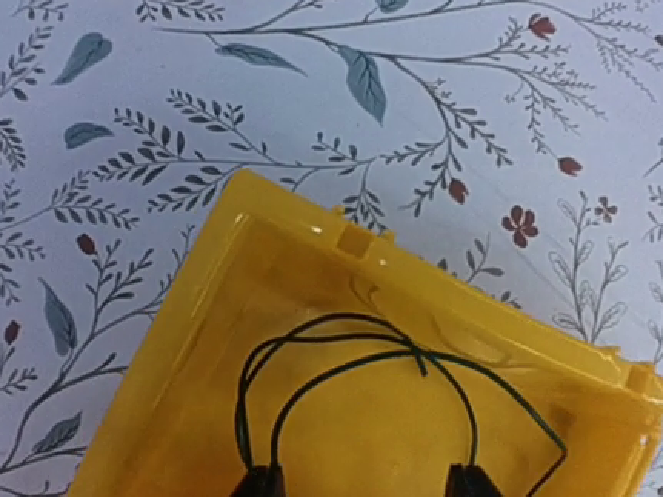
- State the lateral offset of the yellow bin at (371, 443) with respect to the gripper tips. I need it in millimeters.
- 2 mm to the right
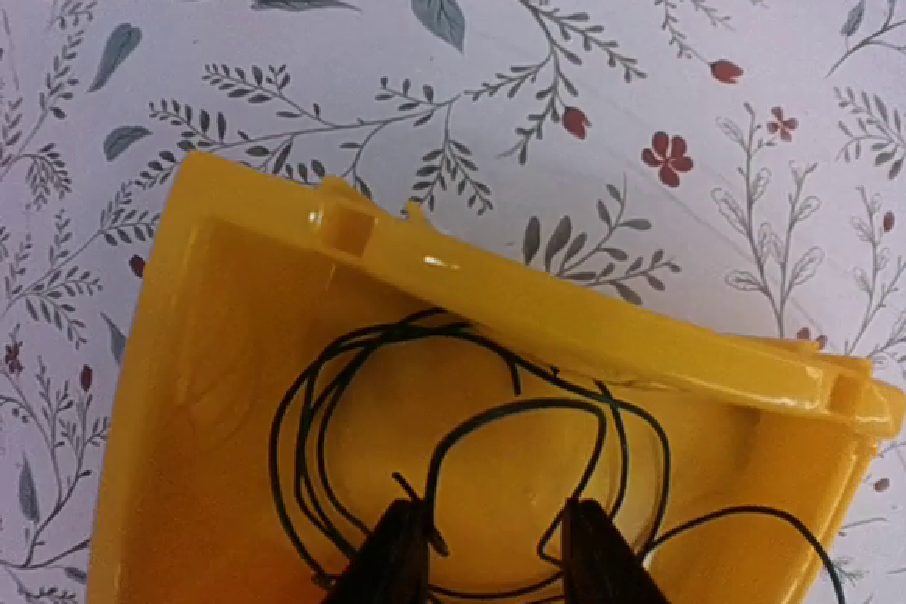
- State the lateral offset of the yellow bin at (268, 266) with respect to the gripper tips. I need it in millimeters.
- 44 mm to the left
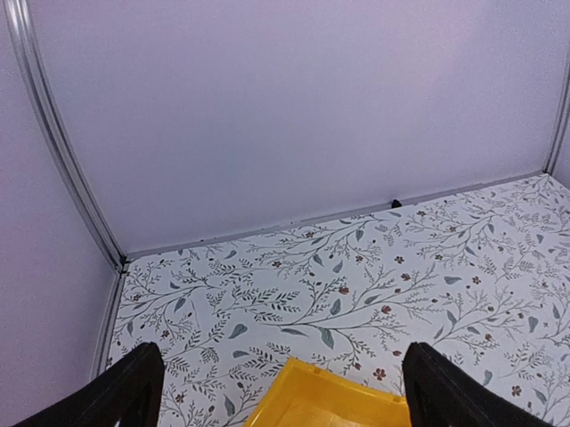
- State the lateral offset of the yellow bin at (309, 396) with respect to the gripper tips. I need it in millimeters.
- 32 mm to the right
